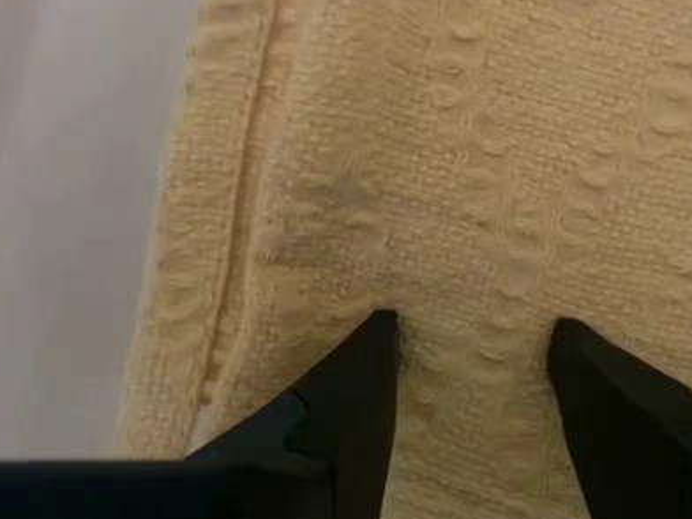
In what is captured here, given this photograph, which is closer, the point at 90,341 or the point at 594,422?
the point at 594,422

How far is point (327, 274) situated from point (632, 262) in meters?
0.06

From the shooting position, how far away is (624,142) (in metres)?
0.10

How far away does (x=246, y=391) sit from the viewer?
0.371 feet

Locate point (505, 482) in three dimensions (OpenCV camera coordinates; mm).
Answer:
(31, 43, 108)

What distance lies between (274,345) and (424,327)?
29 mm

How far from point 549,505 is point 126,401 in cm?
8.3

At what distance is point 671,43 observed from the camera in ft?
0.32

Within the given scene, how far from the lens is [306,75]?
10.5 cm

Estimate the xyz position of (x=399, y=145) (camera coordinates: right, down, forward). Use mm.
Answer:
(10, -21, 106)

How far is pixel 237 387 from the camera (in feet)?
0.37

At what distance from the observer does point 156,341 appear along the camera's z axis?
0.11 metres

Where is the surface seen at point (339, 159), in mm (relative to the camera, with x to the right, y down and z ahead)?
(-1, -18, 106)

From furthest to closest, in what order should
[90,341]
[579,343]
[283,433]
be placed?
1. [90,341]
2. [579,343]
3. [283,433]

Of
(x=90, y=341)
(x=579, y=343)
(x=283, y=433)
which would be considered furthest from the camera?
(x=90, y=341)

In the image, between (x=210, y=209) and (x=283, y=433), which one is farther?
(x=210, y=209)

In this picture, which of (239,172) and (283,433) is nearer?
(283,433)

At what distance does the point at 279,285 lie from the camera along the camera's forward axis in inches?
4.35

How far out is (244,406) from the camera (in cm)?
11.3

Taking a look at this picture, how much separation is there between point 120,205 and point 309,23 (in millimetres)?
48

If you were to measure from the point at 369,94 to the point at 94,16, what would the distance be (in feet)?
0.17

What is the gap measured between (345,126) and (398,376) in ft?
0.16

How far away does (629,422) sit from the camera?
7.1 cm
